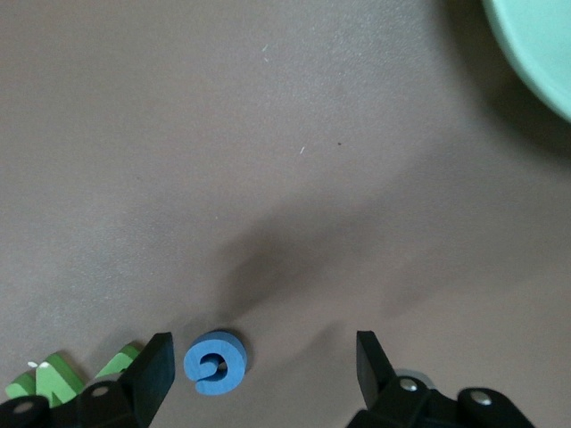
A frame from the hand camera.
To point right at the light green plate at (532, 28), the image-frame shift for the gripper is up.
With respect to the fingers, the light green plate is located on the right.
